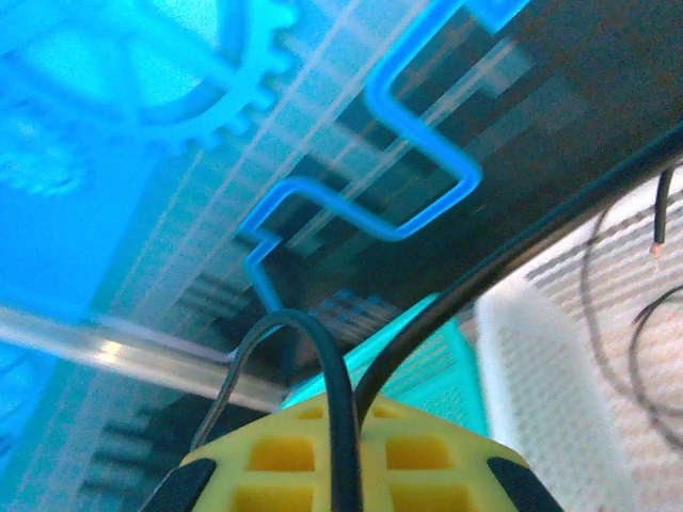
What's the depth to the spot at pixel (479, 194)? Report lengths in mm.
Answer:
406mm
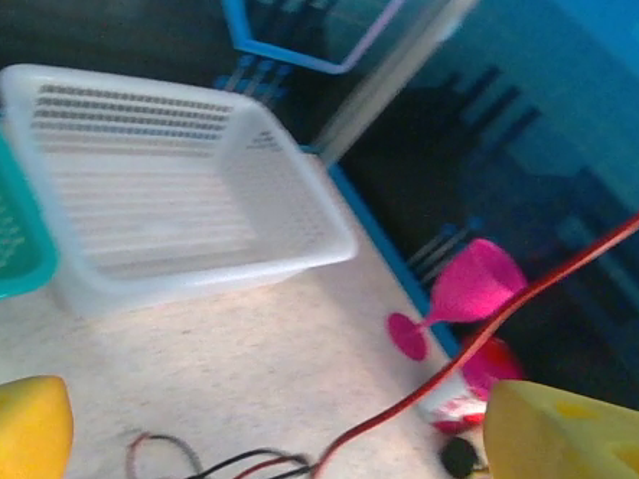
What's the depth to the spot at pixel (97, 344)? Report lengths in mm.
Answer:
490mm
